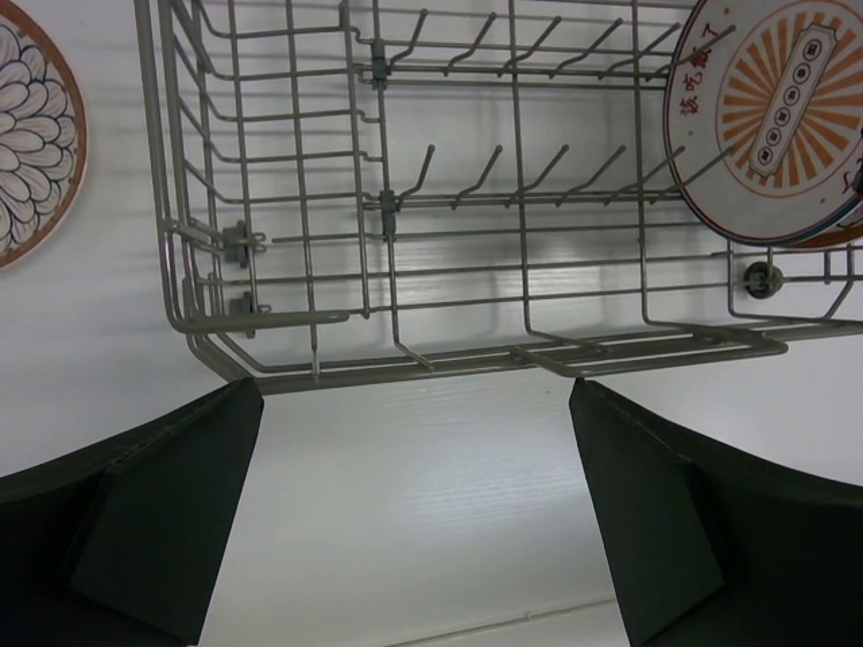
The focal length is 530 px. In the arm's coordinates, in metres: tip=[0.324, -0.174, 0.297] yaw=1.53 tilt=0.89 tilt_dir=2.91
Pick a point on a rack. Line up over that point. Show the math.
Rack: pixel (316, 236)
Where the gripper would land: (344, 347)
Error right in the image ≈ -0.022 m
Error up in the image ≈ 0.085 m
Image right, in the arm's axes = (cos(yaw), sin(yaw)) = (cos(1.53), sin(1.53)) = (0.041, 0.999)
Image up, in the arm's axes = (-sin(yaw), cos(yaw)) = (-0.999, 0.041)
Move = error right × image right + error up × image up = -0.022 × (0.041, 0.999) + 0.085 × (-0.999, 0.041) = (-0.086, -0.018) m
Target = tip + move = (0.324, -0.174) + (-0.086, -0.018) = (0.238, -0.192) m
Distance to move = √((-0.086)² + (-0.018)²) = 0.088 m
Lined up before the move (within 0.02 m)? 0.088 ≥ 0.02, so no
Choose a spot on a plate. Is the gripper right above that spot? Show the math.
Plate: pixel (765, 104)
Where the gripper would land: (344, 347)
Error right in the image ≈ 0.293 m
Error up in the image ≈ 0.175 m
Image right, in the arm's axes = (cos(yaw), sin(yaw)) = (cos(1.53), sin(1.53)) = (0.041, 0.999)
Image up, in the arm's axes = (-sin(yaw), cos(yaw)) = (-0.999, 0.041)
Move = error right × image right + error up × image up = 0.293 × (0.041, 0.999) + 0.175 × (-0.999, 0.041) = (-0.163, 0.300) m
Target = tip + move = (0.324, -0.174) + (-0.163, 0.300) = (0.161, 0.126) m
Distance to move = √((-0.163)² + 0.300²) = 0.341 m
Lined up (within 0.02 m)? 0.341 ≥ 0.02, so no
